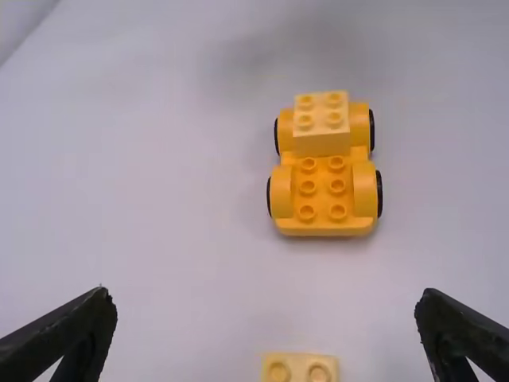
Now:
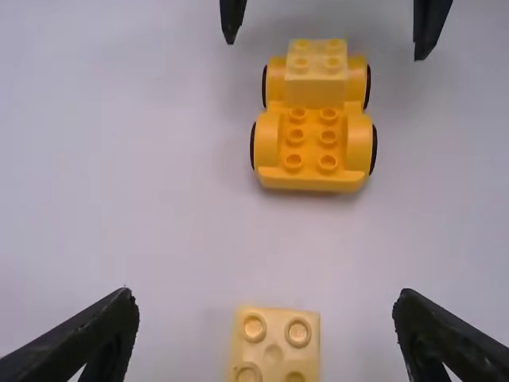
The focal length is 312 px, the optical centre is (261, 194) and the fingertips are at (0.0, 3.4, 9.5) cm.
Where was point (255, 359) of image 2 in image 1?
out of view
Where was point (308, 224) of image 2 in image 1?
[324, 267]
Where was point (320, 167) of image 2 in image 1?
[330, 217]
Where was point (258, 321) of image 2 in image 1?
[281, 367]
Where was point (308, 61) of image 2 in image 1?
[312, 117]
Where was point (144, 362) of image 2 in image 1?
out of view
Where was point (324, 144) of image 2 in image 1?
[333, 193]
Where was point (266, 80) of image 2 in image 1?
[277, 133]
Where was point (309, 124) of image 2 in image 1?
[319, 174]
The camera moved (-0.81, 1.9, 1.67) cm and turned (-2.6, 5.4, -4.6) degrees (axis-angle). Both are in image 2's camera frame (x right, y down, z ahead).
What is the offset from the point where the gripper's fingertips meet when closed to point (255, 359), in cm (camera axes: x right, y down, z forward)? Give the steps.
Same point in image 1: out of view, so can't triangulate
Depth by eye ~ 10.9 cm
Right of the camera = (x - centre x) * depth / focal length = (255 - 261) * 10.9 / 312 = -0.2 cm
Down from the camera = (y - centre y) * depth / focal length = (359 - 194) * 10.9 / 312 = 5.8 cm
From the fingertips = (right, down, depth) - fingertips = (-0.2, 5.8, 10.9) - (0.0, 3.4, 9.5) = (-0.2, 2.4, 1.4) cm
Would closing now pinch that exact spot? no
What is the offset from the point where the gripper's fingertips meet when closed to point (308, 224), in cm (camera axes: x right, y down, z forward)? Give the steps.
Same point in image 1: (324, 267)
Lens distortion: small
Without the rotation = (324, 267) rotated by (2.6, -5.4, 4.6) degrees = (288, 255)
Shift in y = 255 - 224 = 31 px
Pixels from centre = 255 - 194 = 61 px
Depth = (focal length * move down - pixels from centre * move ahead) / shift = (312 * 1.9 - 61 * 1.67) / 31 = (592.8 - 101.87) / 31 = 490.93 / 31 = 15.8 cm
Right of the camera = (x - centre x) * depth / focal length = (308 - 261) * 15.8 / 312 = 2.4 cm
Down from the camera = (y - centre y) * depth / focal length = (224 - 194) * 15.8 / 312 = 1.5 cm
From the fingertips = (right, down, depth) - fingertips = (2.4, 1.5, 15.8) - (0.0, 3.4, 9.5) = (2.4, -1.9, 6.3) cm
Would closing now pinch that exact spot? no
